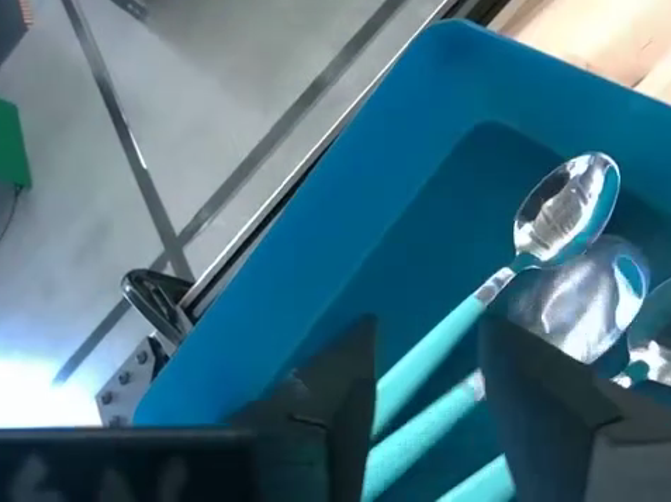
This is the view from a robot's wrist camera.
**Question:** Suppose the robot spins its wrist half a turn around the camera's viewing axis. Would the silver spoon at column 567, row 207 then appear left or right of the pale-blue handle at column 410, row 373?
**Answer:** left

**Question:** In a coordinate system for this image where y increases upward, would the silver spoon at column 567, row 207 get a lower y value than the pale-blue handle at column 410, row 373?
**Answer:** no

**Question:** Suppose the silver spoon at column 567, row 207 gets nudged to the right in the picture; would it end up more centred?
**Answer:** no

